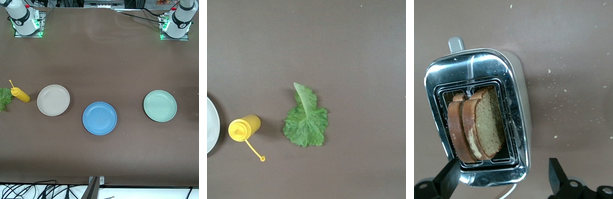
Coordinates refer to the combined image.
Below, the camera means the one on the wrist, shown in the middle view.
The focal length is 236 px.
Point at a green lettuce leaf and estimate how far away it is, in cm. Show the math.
Position in the image: (305, 118)
Edges: (300, 145), (314, 92)
Size in the image = sqrt((314 - 300)^2 + (145 - 92)^2) = 55 px
Physical size ≈ 14.3 cm
Depth = focal length * physical size / size in the image = 236 * 14.3 / 55 = 61.4 cm
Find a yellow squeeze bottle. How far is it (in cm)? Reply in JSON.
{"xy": [242, 129], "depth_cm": 48.1}
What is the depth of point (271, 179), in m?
0.657
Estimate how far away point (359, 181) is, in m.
0.652
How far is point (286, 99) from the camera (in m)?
0.615
